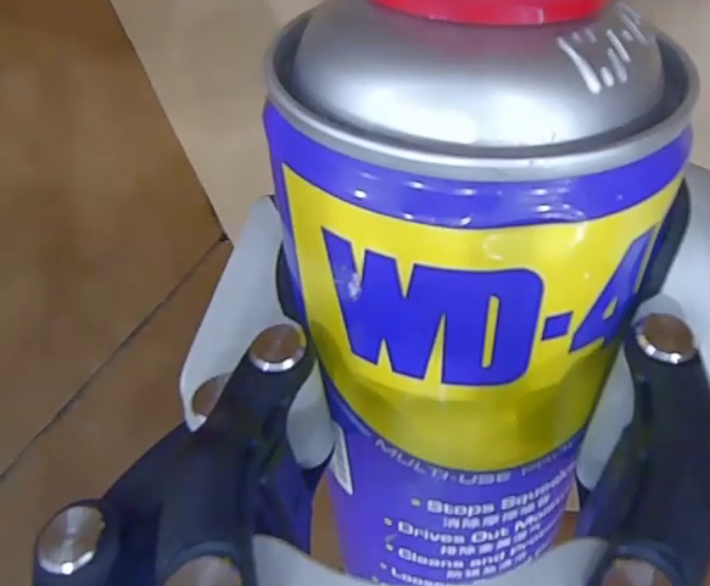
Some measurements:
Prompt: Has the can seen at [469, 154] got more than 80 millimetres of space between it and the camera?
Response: no

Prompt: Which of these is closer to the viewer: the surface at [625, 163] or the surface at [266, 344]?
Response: the surface at [625, 163]

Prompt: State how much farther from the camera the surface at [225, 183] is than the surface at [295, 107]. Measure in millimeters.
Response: 117 millimetres

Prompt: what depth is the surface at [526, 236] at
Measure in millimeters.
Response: 67 millimetres

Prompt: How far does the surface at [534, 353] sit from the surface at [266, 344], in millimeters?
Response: 42 millimetres

